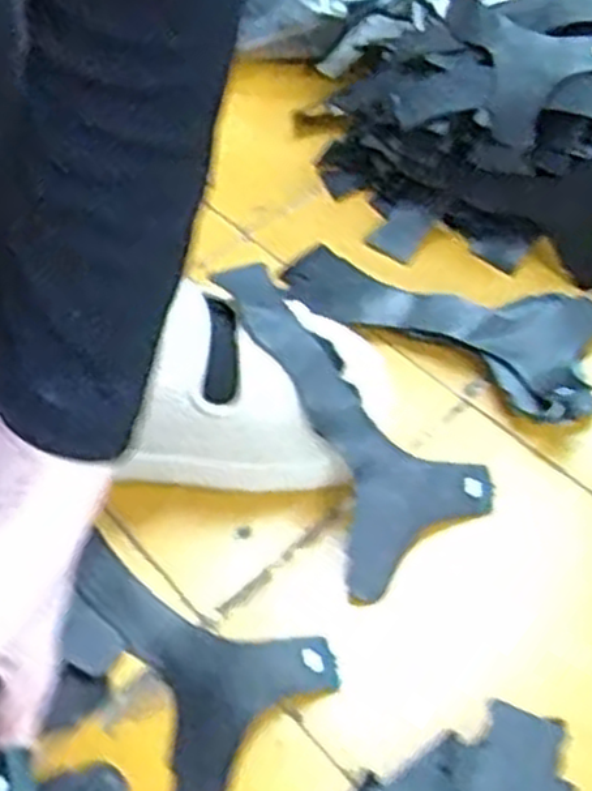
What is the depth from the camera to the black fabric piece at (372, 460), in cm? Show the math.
Opposite edges: (239, 266), (381, 598)
Real size parallel to the image plane ≈ 19.2 cm
Size in the image = √((381 − 239)² + (598 − 266)²) = 361 px
Focal length ≈ 960 px
Depth = focal length × real size / size in the image = 960 × 19.2 / 361 = 51.1 cm
